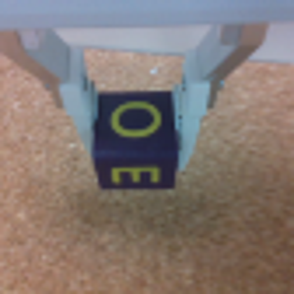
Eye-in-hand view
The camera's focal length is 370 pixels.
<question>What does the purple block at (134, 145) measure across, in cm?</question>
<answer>3.5 cm</answer>
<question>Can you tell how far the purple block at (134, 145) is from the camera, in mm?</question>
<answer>160 mm</answer>
